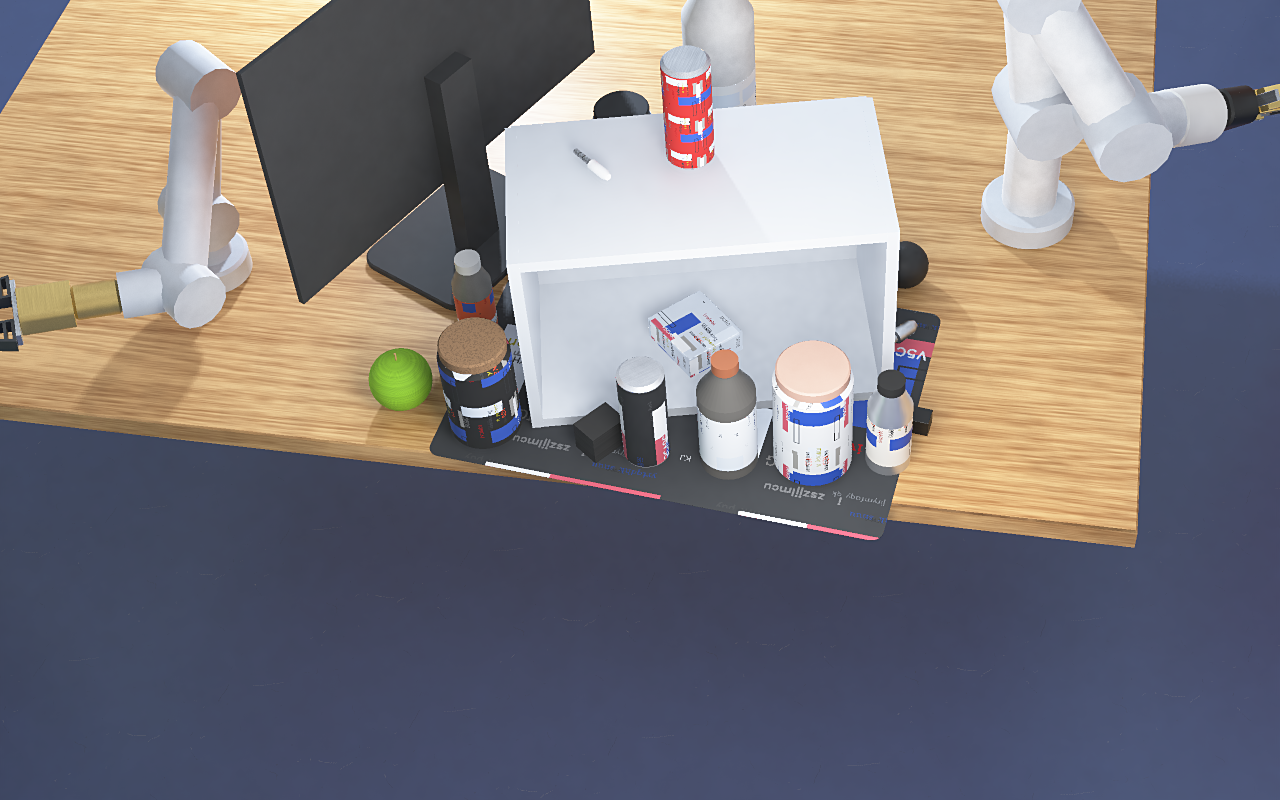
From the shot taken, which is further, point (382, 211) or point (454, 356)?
point (382, 211)

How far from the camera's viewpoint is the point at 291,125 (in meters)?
2.088

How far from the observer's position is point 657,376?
2106 mm

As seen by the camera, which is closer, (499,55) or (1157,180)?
(499,55)

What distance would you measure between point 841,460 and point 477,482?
1.113 meters

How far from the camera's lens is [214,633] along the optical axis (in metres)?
2.980

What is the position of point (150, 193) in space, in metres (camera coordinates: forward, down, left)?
(2.558, -0.269, 0.639)

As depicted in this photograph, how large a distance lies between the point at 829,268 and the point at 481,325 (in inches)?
18.07

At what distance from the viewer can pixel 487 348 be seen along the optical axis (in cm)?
214.0

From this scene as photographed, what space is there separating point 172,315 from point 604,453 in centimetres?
51.2

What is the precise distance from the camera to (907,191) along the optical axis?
2.468 m

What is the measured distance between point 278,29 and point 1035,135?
3.668 ft

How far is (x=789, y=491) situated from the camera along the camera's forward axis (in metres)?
2.161

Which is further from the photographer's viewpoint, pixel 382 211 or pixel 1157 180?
pixel 1157 180

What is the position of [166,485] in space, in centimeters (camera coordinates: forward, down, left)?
(318.1, 13.9, 76.9)

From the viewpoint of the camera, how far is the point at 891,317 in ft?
7.025

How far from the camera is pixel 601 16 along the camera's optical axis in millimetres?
2744
